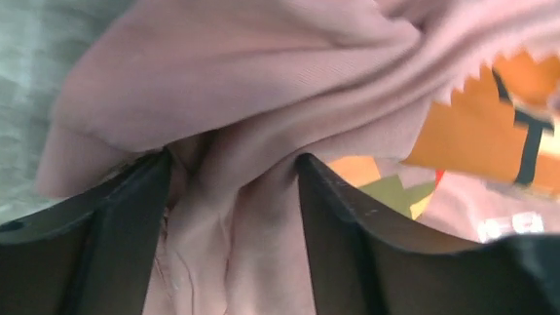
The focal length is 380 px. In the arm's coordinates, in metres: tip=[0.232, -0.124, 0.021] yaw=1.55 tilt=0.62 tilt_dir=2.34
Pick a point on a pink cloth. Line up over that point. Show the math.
Pink cloth: at (329, 6)
Spot straight below the gripper: (231, 158)
Error right in the picture ~ 0.028 m
Error up in the picture ~ 0.059 m
Picture right, in the arm's axes = (cos(yaw), sin(yaw)) = (cos(1.55), sin(1.55)) = (0.021, 1.000)
Picture up, in the arm's axes = (-sin(yaw), cos(yaw)) = (-1.000, 0.021)
Move = error right * picture right + error up * picture up = 0.028 * (0.021, 1.000) + 0.059 * (-1.000, 0.021) = (-0.058, 0.029) m
Target = tip + move = (0.232, -0.124) + (-0.058, 0.029) = (0.174, -0.095) m
Distance to move = sqrt((-0.058)**2 + 0.029**2) = 0.065 m
Lined up before the move (within 0.02 m)? 0.065 >= 0.02, so no
